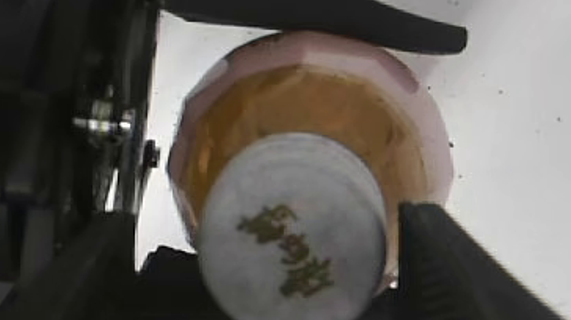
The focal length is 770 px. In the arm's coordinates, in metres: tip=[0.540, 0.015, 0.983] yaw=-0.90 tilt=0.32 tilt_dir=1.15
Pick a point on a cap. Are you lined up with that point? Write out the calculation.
Cap: at (295, 247)
Going straight down, the gripper lands at: (267, 268)
Error right in the picture ≈ 0.006 m
Error up in the picture ≈ 0.007 m
Picture right, in the arm's axes = (cos(yaw), sin(yaw)) = (cos(-0.90), sin(-0.90)) = (0.622, -0.783)
Picture up, in the arm's axes = (-sin(yaw), cos(yaw)) = (0.783, 0.622)
Move = error right × picture right + error up × picture up = 0.006 × (0.622, -0.783) + 0.007 × (0.783, 0.622) = (0.009, 0.000) m
New position = tip + move = (0.540, 0.015) + (0.009, 0.000) = (0.549, 0.015) m
Length of the move = √(0.009² + 0.000²) = 0.009 m
Lined up (within 0.02 m)? 0.009 < 0.02, so yes
